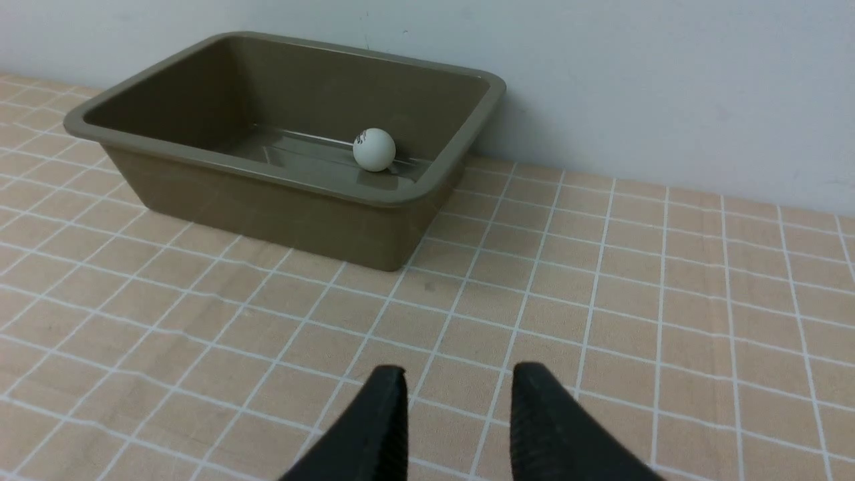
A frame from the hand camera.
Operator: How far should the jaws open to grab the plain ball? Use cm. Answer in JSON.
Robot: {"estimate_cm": 4.0}
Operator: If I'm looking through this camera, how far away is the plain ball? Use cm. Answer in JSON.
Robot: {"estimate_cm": 55.4}
